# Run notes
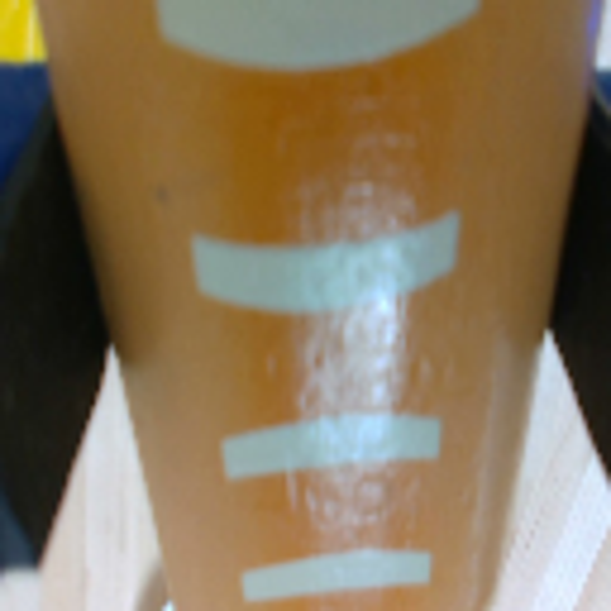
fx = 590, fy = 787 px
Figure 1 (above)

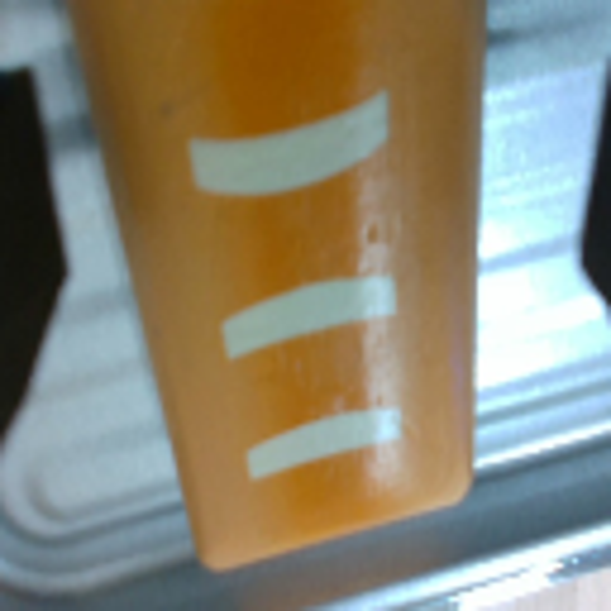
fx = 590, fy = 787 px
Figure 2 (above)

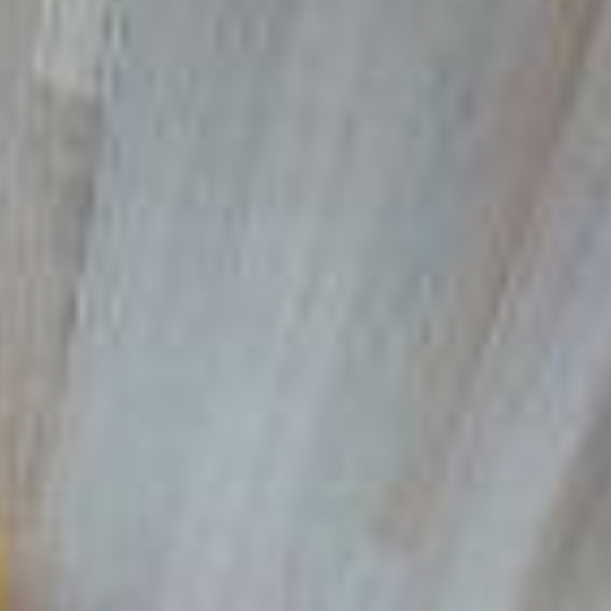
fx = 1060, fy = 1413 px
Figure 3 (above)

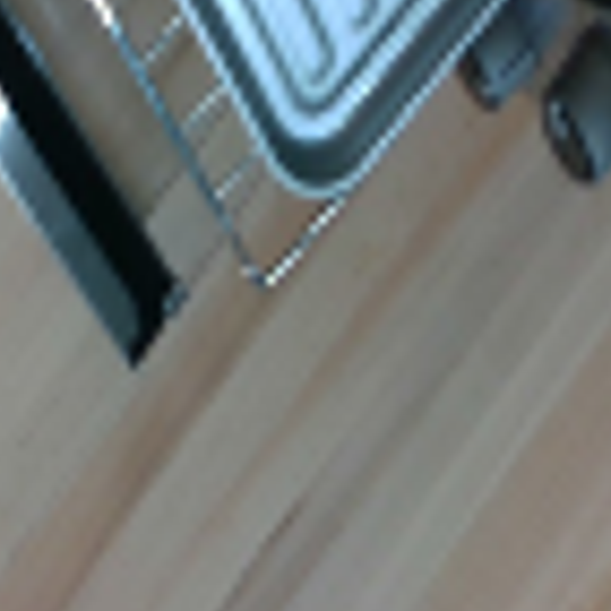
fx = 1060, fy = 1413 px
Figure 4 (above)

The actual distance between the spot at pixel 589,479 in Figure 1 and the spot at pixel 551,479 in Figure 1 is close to 2.4 centimetres.
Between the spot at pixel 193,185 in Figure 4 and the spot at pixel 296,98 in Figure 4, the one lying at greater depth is the spot at pixel 193,185 in Figure 4.
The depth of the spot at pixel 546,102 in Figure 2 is 9.6 centimetres.
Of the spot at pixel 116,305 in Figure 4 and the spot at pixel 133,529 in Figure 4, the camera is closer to the spot at pixel 116,305 in Figure 4.
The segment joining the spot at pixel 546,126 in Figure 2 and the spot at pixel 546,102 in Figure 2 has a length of 0.3 centimetres.
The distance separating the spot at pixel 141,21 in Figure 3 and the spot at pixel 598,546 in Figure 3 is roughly 34.4 centimetres.
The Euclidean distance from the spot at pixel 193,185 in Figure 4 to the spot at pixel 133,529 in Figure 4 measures 13.1 centimetres.
